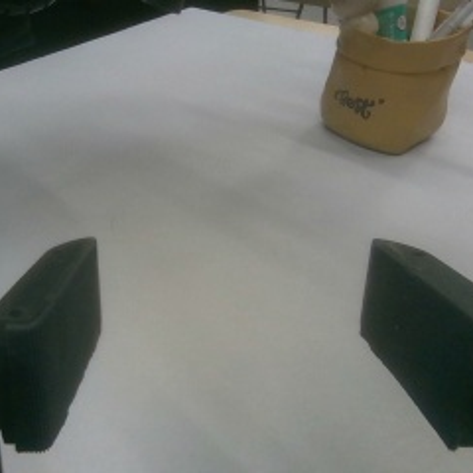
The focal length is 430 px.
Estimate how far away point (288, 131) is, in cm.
33.7
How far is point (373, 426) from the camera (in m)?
0.16
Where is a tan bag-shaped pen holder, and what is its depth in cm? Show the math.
Location: (389, 81)
Opposite edges: (334, 63), (445, 96)
Size in pixels = √((445 - 334)² + (96 - 63)²) = 116 px
Actual size ≈ 7.5 cm
Distance = focal length × actual size / size in pixels = 430 × 7.5 / 116 = 27.8 cm
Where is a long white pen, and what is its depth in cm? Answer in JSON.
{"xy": [426, 26], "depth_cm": 27.2}
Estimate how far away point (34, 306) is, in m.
0.07
